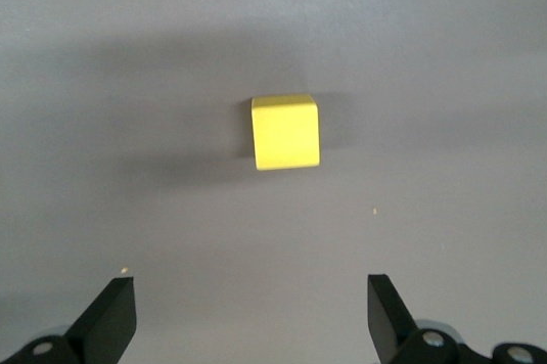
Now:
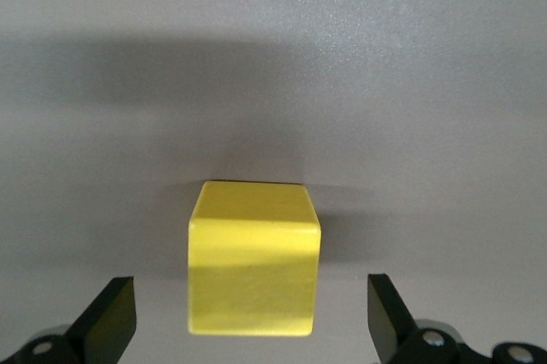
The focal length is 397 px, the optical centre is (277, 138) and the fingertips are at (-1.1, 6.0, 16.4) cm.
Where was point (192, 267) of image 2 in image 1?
[255, 132]
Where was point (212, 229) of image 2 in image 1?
[263, 112]
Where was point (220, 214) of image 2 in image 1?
[265, 104]
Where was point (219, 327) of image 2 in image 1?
[272, 163]
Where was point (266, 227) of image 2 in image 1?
[289, 107]
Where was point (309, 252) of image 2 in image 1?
[313, 117]
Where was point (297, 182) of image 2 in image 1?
[304, 92]
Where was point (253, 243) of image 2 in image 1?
[284, 116]
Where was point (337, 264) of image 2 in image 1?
[334, 149]
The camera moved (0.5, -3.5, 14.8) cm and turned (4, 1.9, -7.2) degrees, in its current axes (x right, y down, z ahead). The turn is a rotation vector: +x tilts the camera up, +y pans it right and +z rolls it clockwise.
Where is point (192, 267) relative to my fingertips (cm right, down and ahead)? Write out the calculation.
Same point in image 1: (255, 132)
Lens distortion: small
Without the rotation = (255, 132) rotated by (-4, -1.9, 7.2) degrees = (241, 156)
Parallax in y = 156 - 267 = -111 px
Pixels from centre = 156 - 138 = 18 px
Depth = (focal length * move down - pixels from centre * move ahead) / parallax = (397 * (-3.5) - 18 * 14.8) / (-111) = (-1389.5 - 266.4) / (-111) = -1655.9 / (-111) = 14.9 cm
Right of the camera = (x - centre x) * depth / focal length = (192 - 277) * 14.9 / 397 = -3.2 cm
Down from the camera = (y - centre y) * depth / focal length = (267 - 138) * 14.9 / 397 = 4.8 cm
From the fingertips = (right, down, depth) - fingertips = (-3.2, 4.8, 14.9) - (-1.1, 6.0, 16.4) = (-2.1, -1.2, -1.5) cm
Would closing now pinch that exact spot? maybe
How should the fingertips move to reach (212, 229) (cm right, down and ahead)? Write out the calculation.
Same point in image 1: (263, 112)
Lens distortion: small
Without the rotation = (263, 112) rotated by (-4, -1.9, 7.2) degrees = (252, 137)
Parallax in y = 137 - 229 = -92 px
Pixels from centre = 137 - 138 = -1 px
Depth = (focal length * move down - pixels from centre * move ahead) / parallax = (397 * (-3.5) - (-1) * 14.8) / (-92) = (-1389.5 - (-14.8)) / (-92) = -1374.7 / (-92) = 14.9 cm
Right of the camera = (x - centre x) * depth / focal length = (212 - 277) * 14.9 / 397 = -2.4 cm
Down from the camera = (y - centre y) * depth / focal length = (229 - 138) * 14.9 / 397 = 3.4 cm
From the fingertips = (right, down, depth) - fingertips = (-2.4, 3.4, 14.9) - (-1.1, 6.0, 16.4) = (-1.3, -2.6, -1.5) cm
Would closing now pinch that exact spot? no
